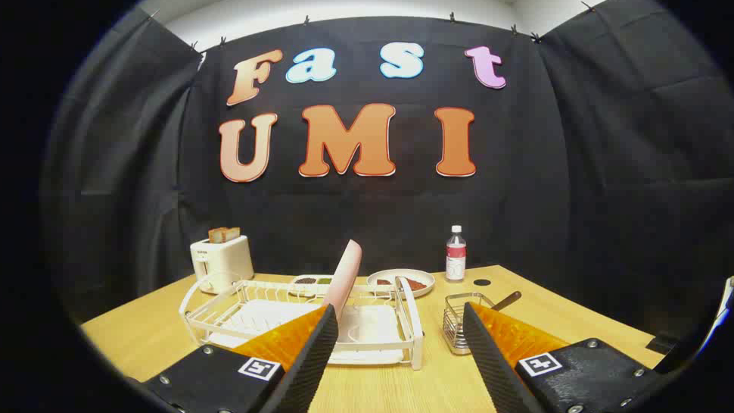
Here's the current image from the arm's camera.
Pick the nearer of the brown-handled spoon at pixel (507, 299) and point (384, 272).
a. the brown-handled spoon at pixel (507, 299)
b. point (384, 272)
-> a
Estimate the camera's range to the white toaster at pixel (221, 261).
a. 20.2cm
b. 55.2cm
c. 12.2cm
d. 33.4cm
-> b
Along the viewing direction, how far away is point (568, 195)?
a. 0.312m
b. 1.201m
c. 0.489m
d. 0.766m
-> d
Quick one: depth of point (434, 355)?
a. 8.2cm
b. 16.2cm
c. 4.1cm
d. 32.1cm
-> d
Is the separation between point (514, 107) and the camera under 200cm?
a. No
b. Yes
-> b
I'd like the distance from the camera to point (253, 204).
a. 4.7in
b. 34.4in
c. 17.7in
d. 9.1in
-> b
